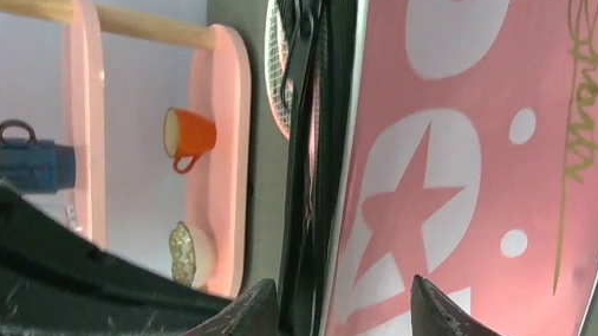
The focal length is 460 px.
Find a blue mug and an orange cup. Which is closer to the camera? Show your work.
Blue mug: pixel (40, 166), depth: about 51.4 cm
Orange cup: pixel (189, 136), depth: about 59.5 cm
Depths: 51.4 < 59.5
Closer: blue mug
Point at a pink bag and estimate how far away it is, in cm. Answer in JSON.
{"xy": [515, 49], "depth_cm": 17.4}
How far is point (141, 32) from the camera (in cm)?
55.6
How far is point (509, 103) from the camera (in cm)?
18.0
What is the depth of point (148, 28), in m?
0.558
